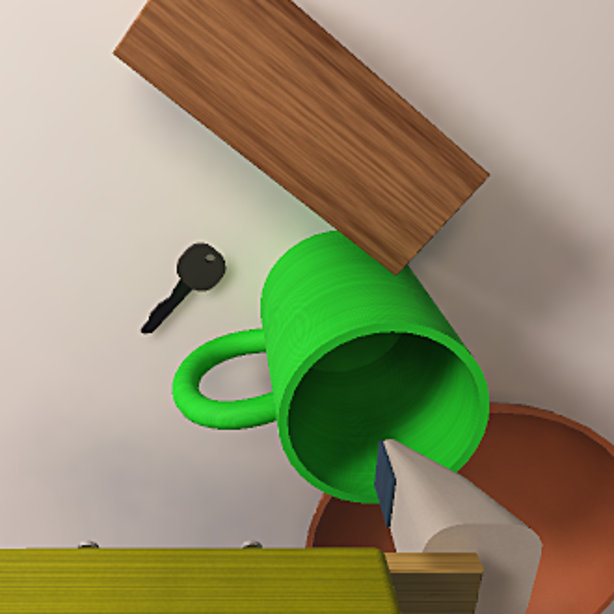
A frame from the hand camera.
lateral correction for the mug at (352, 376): right
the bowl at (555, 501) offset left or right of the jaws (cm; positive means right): 17.1
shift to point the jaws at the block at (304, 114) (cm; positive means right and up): 3.6, 8.1
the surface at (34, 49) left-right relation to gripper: left
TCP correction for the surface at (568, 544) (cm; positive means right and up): 17.9, -12.9
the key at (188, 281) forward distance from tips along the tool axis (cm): 12.0
